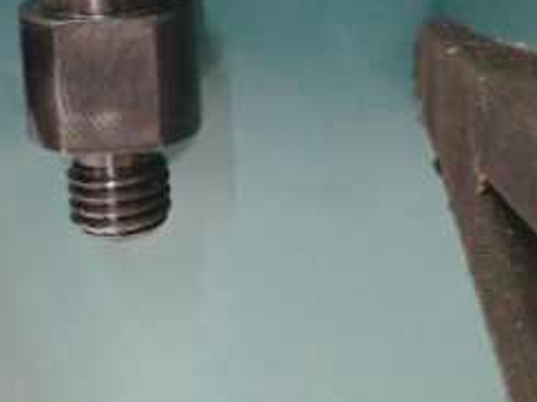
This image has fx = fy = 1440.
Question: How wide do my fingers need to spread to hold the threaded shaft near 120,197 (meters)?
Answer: 0.011 meters.

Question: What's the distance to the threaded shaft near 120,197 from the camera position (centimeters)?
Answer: 16.2 centimeters.

